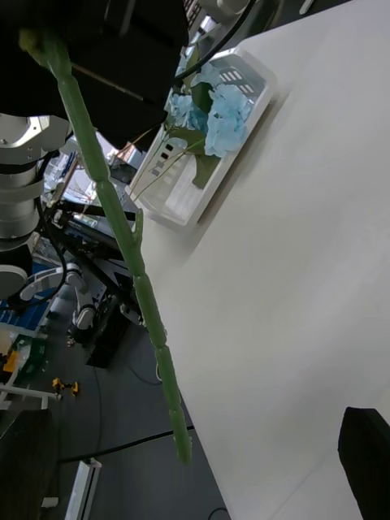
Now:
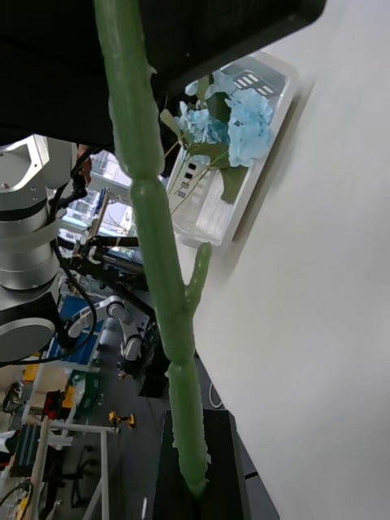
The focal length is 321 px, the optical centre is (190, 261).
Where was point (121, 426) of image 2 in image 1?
[64, 393]
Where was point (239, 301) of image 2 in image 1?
[196, 278]
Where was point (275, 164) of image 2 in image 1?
[245, 159]
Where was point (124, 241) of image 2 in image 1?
[91, 210]
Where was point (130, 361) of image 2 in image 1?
[81, 330]
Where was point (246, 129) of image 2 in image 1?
[224, 122]
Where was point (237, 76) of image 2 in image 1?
[223, 70]
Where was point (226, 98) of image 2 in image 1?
[210, 90]
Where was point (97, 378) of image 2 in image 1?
[44, 344]
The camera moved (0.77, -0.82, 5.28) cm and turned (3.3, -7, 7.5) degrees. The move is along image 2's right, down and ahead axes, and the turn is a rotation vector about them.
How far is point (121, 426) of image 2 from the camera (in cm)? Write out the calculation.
Match in image 1: (64, 393)
Lens distortion: small
Corrected for the turn = (64, 393) rotated by (-3.3, 7, -7.5) degrees = (124, 423)
Disparity in x = 124 - 121 = 3 px, too small to triangulate
Depth by eye ~ 324.3 cm
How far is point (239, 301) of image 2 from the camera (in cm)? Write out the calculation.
Match in image 1: (196, 278)
Lens distortion: small
Corrected for the turn = (196, 278) rotated by (-3.3, 7, -7.5) degrees = (239, 293)
Disparity in y = 293 - 301 = -8 px, too small to triangulate
Depth by eye ~ 57.6 cm
